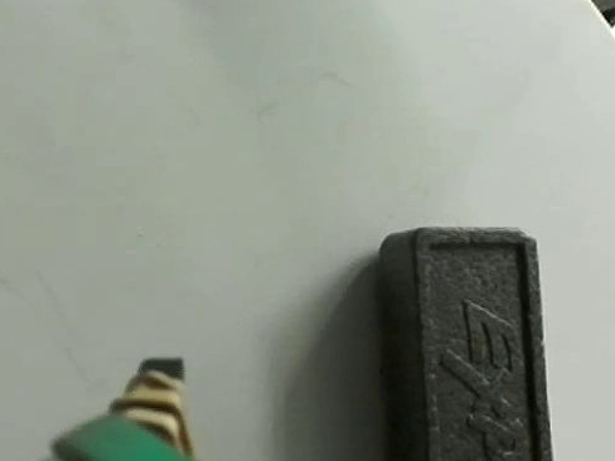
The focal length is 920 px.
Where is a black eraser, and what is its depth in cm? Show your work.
Location: (478, 433)
Opposite edges: (387, 415), (547, 407)
Span in pixels = sqrt((547 - 387)**2 + (415 - 407)**2) = 160 px
Actual span ~ 5.6 cm
Depth = focal length * actual span / span in pixels = 920 * 5.6 / 160 = 32.2 cm
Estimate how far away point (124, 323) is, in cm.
31.1
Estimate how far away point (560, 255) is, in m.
0.366
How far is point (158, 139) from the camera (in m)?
0.322
